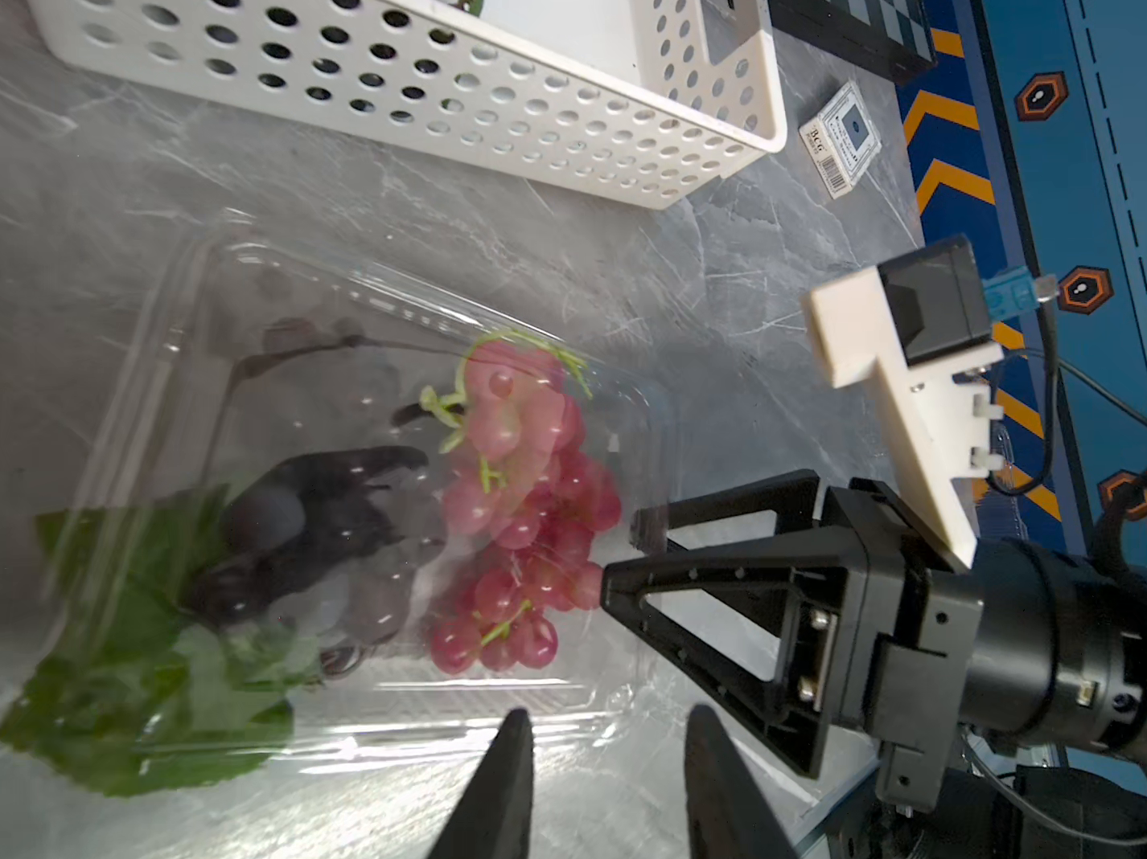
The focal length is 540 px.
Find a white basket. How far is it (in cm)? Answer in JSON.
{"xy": [402, 71], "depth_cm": 18.8}
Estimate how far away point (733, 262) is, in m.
0.369
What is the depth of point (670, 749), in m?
0.277
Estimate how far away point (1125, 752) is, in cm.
15.7
